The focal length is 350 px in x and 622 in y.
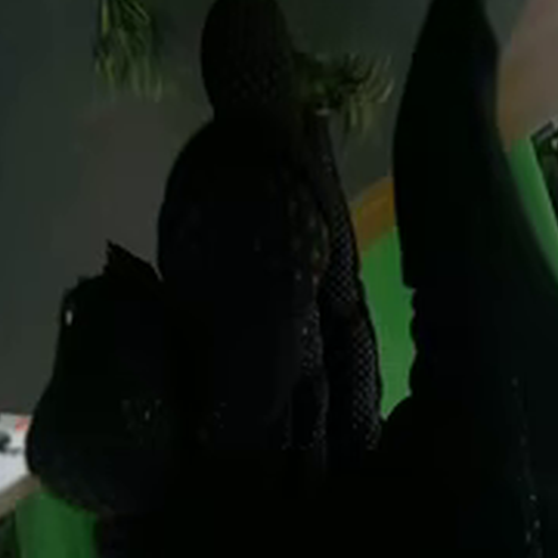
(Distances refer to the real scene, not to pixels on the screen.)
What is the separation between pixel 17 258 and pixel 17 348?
67mm

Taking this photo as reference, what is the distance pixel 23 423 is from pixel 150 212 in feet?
0.640

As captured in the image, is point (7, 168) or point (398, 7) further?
point (398, 7)

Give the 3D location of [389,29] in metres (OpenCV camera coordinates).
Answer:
(0.059, -0.076, 0.193)

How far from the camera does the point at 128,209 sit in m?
0.186

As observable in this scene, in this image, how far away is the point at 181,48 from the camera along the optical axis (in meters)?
0.140

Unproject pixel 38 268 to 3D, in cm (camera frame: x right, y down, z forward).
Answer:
(-12.8, -0.3, 18.1)

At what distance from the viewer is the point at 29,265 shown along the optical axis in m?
0.176

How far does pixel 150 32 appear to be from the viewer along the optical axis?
0.424 ft

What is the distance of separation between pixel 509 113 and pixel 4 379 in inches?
18.42

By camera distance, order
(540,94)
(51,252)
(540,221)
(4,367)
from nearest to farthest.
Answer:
1. (51,252)
2. (4,367)
3. (540,94)
4. (540,221)

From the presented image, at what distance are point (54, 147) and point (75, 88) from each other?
0.072ft

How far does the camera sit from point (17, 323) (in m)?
0.201

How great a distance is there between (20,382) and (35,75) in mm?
182

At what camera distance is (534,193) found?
1.171 meters

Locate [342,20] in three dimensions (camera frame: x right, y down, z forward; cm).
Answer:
(3.1, -7.0, 17.2)

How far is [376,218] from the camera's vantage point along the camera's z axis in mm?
381

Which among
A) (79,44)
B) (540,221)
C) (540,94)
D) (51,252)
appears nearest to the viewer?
(79,44)

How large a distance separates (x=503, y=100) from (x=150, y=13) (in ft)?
1.105

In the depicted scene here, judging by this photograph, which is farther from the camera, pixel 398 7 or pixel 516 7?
pixel 516 7

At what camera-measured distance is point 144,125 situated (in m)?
0.156

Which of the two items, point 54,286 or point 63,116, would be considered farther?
point 54,286

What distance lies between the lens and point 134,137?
0.516 ft
